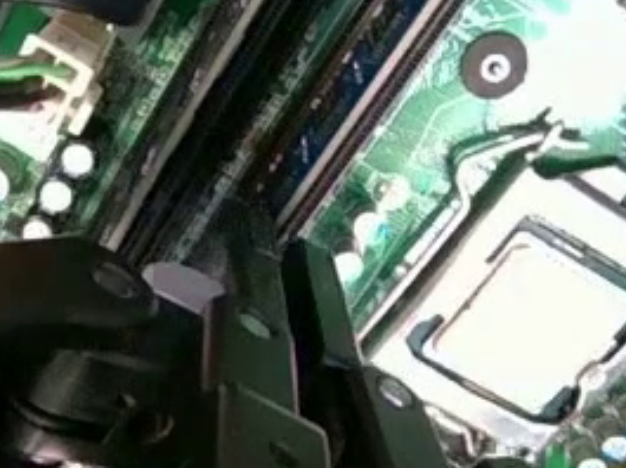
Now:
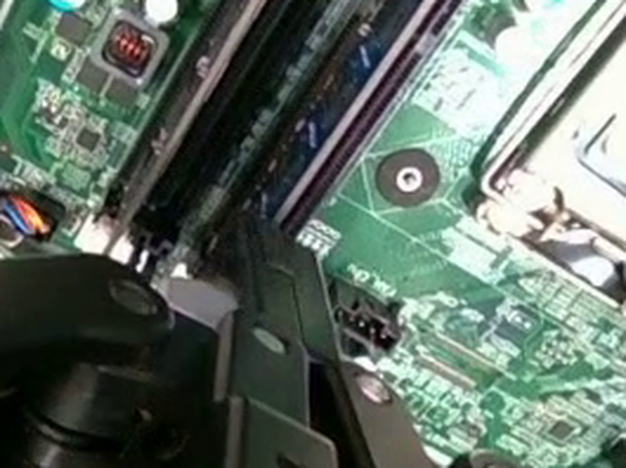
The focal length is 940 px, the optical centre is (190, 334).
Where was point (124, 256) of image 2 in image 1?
hidden
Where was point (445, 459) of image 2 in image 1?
out of view
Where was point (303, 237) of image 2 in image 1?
hidden
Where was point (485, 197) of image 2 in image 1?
hidden
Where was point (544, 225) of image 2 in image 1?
hidden
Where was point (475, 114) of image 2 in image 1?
hidden
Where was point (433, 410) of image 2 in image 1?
out of view
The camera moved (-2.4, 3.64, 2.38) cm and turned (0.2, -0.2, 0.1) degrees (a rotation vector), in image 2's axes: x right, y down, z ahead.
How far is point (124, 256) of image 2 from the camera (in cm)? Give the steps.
In image 1: hidden, so can't triangulate
Estimated depth ≈ 17.6 cm
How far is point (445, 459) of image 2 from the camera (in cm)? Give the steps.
In image 1: out of view, so can't triangulate
Estimated depth ≈ 21.4 cm
